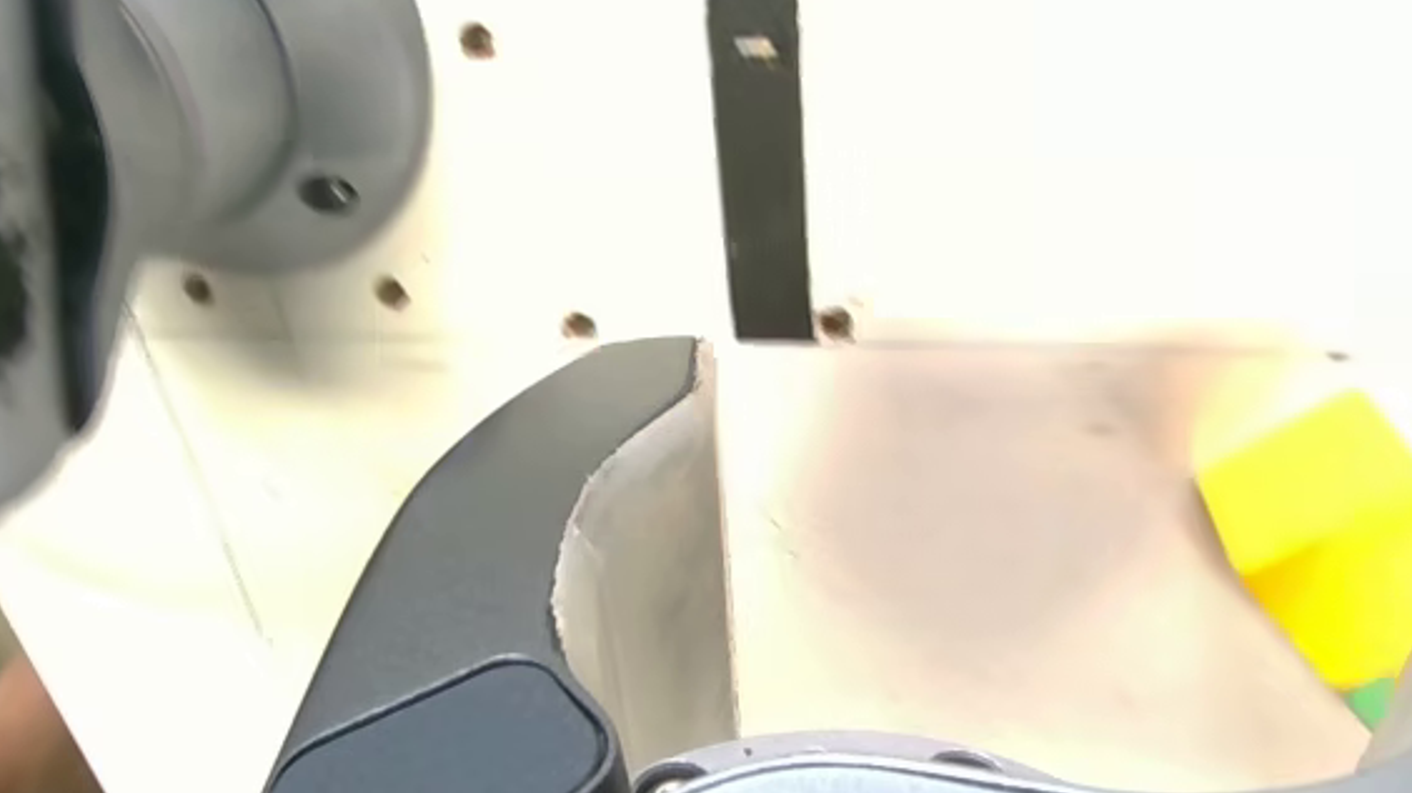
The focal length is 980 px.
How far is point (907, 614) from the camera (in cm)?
27.5
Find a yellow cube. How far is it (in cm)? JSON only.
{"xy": [1320, 531], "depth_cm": 20.1}
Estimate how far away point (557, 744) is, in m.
0.068
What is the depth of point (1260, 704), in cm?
26.7
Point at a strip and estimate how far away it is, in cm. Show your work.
Pixel: (752, 86)
Endpoints: (714, 91), (799, 85)
Size in the image = sqrt((799 - 714)**2 + (91 - 85)**2) = 85 px
Physical size ~ 1.8 cm
Distance = focal length * physical size / size in the image = 980 * 1.8 / 85 = 20.8 cm
